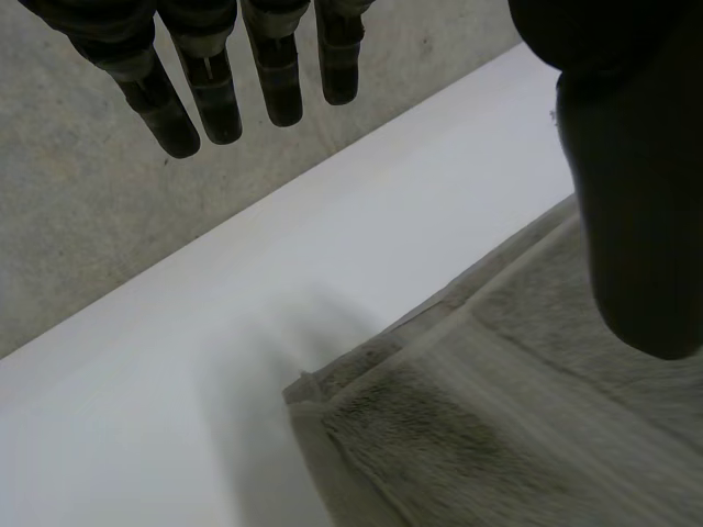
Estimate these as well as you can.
The distance from the camera to point <168, 326> is 0.387 meters.
The camera depth at point <55, 113> is 0.456 meters.
The distance between the camera and point <1, 242> comes out to 0.463 meters.
The distance from point <55, 113> to point <8, 201> is 0.107 meters.
